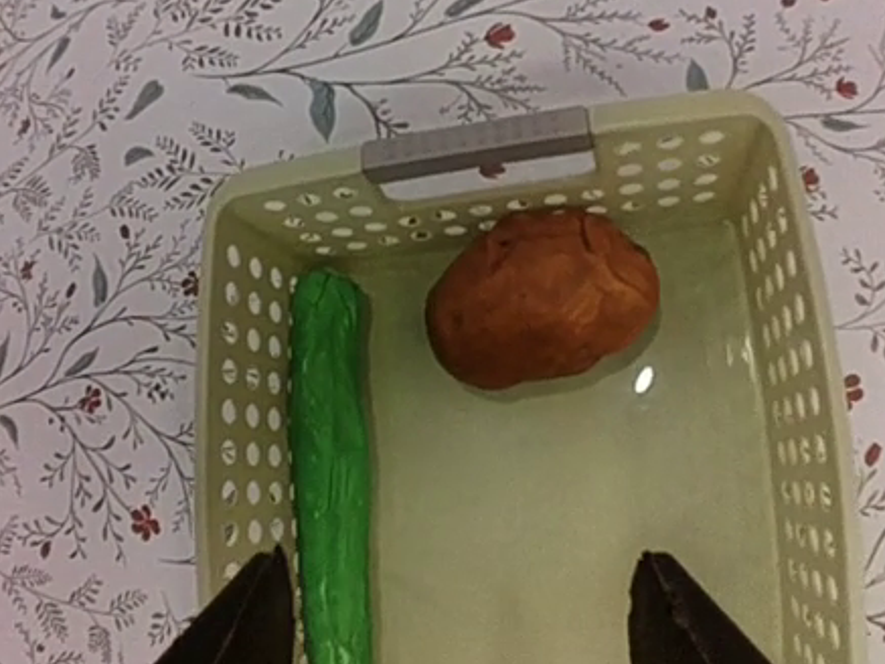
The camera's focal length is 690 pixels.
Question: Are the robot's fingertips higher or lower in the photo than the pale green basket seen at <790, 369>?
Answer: Lower

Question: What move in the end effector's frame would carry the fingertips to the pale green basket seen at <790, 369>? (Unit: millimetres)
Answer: Right by 111 mm, down by 44 mm and forward by 111 mm

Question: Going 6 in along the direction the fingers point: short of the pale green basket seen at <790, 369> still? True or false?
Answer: False

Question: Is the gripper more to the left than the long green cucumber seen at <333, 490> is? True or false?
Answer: False

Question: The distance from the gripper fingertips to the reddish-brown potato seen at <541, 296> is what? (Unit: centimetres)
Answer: 15.0 cm

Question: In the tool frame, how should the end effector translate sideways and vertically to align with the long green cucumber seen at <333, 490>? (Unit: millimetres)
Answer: Left by 51 mm and down by 113 mm

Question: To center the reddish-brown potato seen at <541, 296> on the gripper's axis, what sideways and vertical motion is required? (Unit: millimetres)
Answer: Right by 27 mm and down by 33 mm

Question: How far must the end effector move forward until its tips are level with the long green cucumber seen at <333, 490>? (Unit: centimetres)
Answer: 12.6 cm

